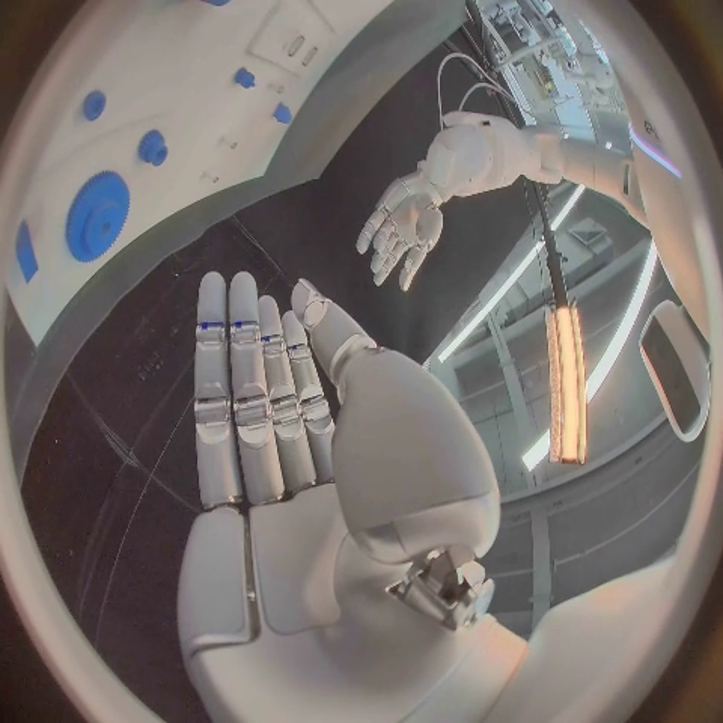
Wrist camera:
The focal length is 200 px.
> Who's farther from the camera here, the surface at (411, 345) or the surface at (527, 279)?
surface at (527, 279)
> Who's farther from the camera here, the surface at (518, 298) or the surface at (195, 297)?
surface at (518, 298)
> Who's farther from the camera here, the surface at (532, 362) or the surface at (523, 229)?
surface at (532, 362)
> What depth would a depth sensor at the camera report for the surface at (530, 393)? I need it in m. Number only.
2.14
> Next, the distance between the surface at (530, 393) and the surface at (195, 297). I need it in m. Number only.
3.41
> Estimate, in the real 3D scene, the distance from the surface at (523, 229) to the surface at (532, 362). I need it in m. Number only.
1.92
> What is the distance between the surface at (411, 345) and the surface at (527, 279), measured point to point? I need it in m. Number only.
2.67
